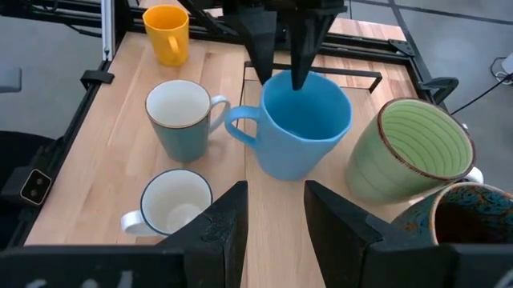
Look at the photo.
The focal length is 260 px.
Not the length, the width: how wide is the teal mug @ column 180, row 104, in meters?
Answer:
approximately 0.103 meters
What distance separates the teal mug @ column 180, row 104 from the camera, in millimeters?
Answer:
approximately 383 millimeters
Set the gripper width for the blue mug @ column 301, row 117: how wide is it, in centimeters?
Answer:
approximately 10.9 centimeters
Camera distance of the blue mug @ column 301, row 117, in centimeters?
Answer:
approximately 29.7 centimeters
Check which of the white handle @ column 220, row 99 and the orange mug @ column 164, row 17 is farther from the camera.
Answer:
the orange mug
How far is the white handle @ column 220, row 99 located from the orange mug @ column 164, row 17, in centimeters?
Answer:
approximately 26.6 centimeters
